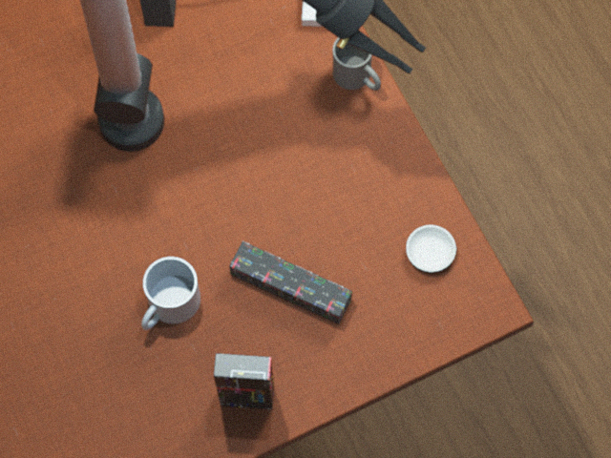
By my estimate, the box near (290,282) is 265 centimetres from the camera.
The distance from the camera to the bowl near (431,248) is 271 centimetres.
In this image, the depth of the mug near (353,68) is roughly 275 centimetres.
Measured from the camera, pixel (160,364) is 265 centimetres away.
From the viewpoint of this photo, pixel (150,289) is 268 centimetres away.
The straight-line distance between the mug near (353,68) and the bowl near (431,248) is 33 centimetres.
Relative to the camera, pixel (267,259) sits at a depth of 267 centimetres.
